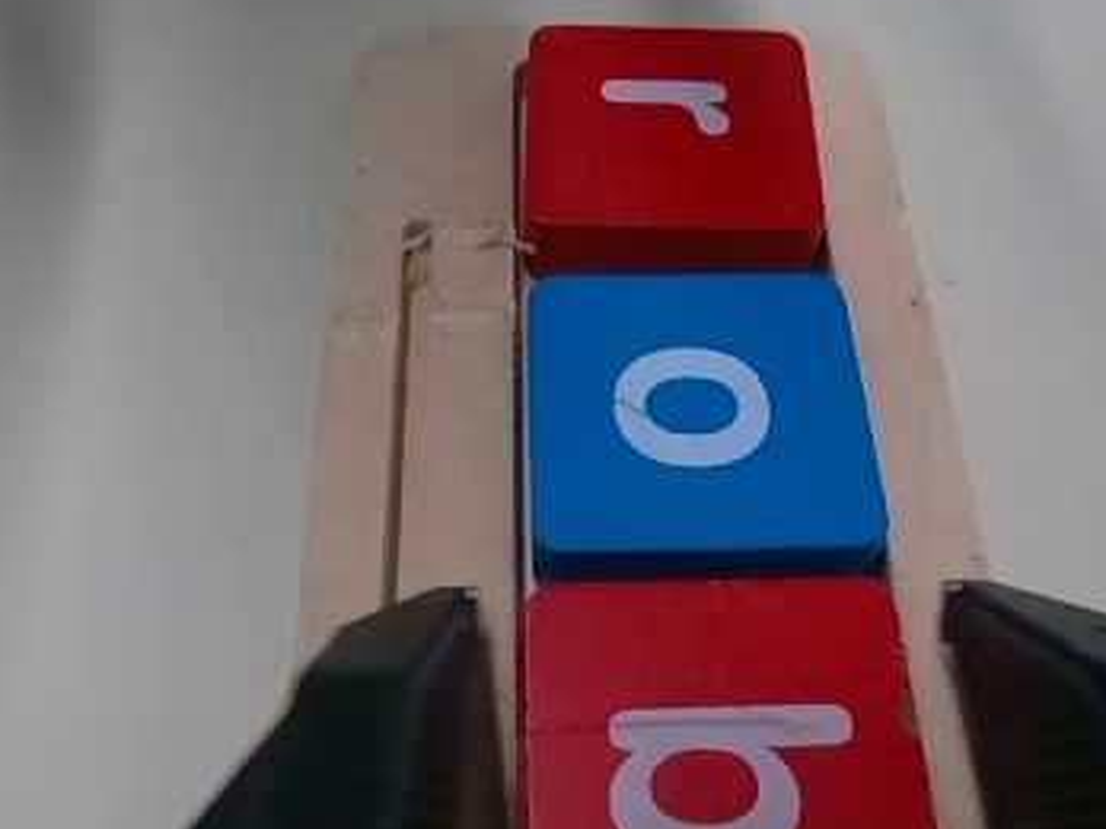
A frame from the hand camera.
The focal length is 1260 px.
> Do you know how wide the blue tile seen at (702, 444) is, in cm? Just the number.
2.9
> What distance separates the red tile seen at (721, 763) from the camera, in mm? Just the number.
93
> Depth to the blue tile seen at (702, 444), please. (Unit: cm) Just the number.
10.6
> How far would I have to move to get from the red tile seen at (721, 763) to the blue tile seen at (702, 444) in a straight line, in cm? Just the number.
2.7
